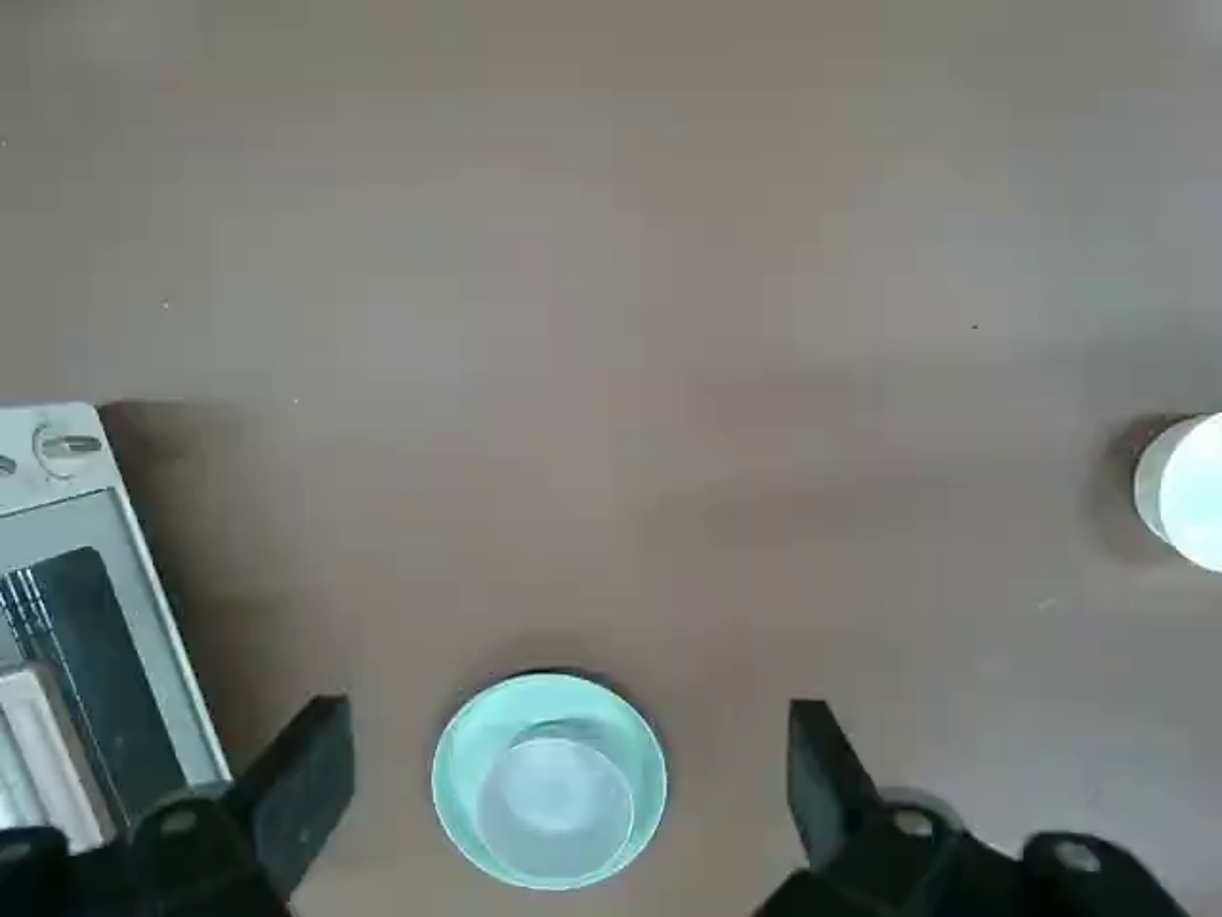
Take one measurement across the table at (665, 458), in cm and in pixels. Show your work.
Actual size ≈ 76.7 cm
Edges: (126, 458), (1123, 458)
Size in pixels = 1123 - 126 = 997 px
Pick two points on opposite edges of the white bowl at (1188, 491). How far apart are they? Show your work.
Actual size ≈ 9.3 cm
Edges: (1177, 423), (1177, 551)
Size in pixels = 551 - 423 = 128 px
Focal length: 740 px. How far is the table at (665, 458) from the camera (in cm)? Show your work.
Depth = focal length × actual size / size in pixels = 740 × 76.7 / 997 = 56.9 cm
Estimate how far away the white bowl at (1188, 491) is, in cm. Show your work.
Depth = focal length × actual size / size in pixels = 740 × 9.3 / 128 = 53.8 cm
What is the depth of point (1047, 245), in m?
0.539
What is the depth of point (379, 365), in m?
0.559
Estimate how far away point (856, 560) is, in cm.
57.4
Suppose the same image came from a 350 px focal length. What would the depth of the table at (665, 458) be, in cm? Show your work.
Depth = focal length × actual size / size in pixels = 350 × 76.7 / 997 = 26.9 cm
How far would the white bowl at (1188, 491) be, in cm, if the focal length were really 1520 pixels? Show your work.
Depth = focal length × actual size / size in pixels = 1520 × 9.3 / 128 = 110.4 cm
